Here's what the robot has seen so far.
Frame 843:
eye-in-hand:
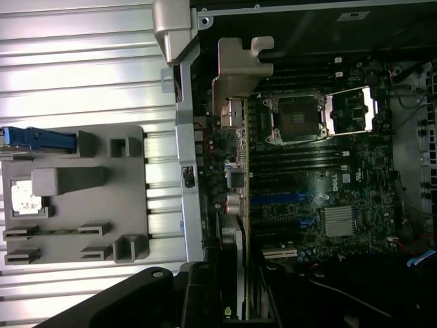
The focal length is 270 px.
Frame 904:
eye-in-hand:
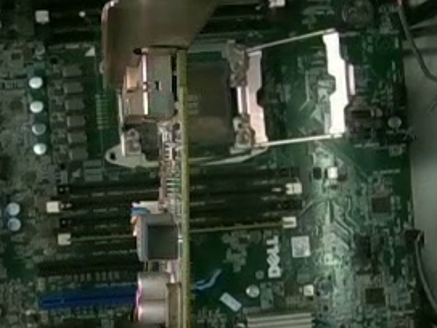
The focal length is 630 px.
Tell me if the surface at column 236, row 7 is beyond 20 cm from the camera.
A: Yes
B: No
A
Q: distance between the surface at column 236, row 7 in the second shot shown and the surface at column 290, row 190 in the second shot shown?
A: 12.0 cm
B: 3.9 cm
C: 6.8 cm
A
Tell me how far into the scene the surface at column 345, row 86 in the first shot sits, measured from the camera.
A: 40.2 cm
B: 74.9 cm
A
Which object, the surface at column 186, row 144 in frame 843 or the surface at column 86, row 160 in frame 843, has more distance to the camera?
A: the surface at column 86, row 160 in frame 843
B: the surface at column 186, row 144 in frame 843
A
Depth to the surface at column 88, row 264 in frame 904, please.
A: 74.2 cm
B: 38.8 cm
B
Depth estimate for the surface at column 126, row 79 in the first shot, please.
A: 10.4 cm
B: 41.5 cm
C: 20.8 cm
B
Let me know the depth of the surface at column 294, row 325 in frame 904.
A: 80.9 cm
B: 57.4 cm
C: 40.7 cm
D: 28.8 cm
C
